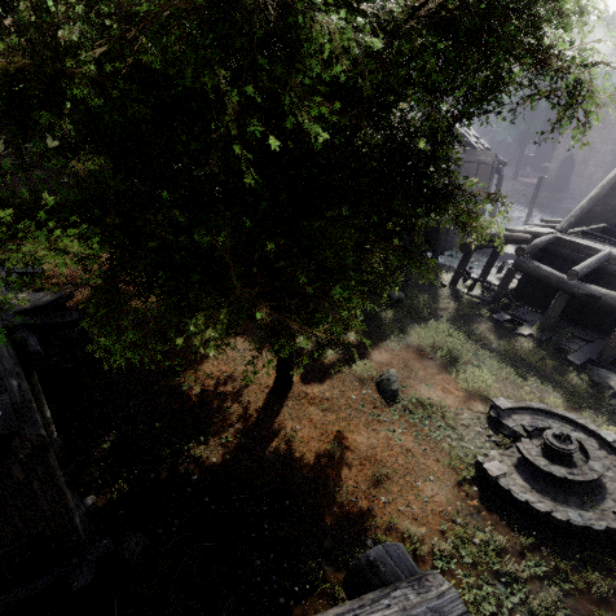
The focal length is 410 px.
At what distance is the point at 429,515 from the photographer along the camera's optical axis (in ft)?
27.3

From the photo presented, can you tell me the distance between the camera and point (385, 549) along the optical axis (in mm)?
2671

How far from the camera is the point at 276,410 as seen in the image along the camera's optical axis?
1071 cm

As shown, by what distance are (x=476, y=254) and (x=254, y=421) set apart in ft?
80.5

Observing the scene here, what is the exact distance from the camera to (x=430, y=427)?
10750 millimetres

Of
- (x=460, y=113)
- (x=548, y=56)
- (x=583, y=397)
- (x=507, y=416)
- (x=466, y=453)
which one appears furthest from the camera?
(x=583, y=397)

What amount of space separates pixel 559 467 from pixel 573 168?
4496cm

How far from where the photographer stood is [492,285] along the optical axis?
65.0 ft

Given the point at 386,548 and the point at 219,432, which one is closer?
the point at 386,548

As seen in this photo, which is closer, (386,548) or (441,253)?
(386,548)

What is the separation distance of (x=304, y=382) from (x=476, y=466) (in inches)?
200

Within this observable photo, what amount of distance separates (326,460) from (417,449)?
2354mm

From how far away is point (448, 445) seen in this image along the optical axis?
10177 mm

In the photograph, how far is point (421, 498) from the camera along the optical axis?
8643mm

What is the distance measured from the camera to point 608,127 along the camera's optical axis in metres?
40.2

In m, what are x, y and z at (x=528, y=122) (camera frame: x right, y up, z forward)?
(25.59, 21.17, 48.38)

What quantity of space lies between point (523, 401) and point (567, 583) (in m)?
5.07

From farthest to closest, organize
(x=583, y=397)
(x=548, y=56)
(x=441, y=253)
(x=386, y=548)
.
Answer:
(x=441, y=253)
(x=583, y=397)
(x=548, y=56)
(x=386, y=548)

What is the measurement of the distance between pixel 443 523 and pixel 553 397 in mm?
6601

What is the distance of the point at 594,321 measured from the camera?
16091 millimetres

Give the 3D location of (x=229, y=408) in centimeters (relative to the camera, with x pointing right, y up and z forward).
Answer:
(-198, -262, 1056)

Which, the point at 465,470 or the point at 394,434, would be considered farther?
the point at 394,434

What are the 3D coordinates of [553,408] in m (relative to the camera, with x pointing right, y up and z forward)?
(7.02, -2.89, 11.28)
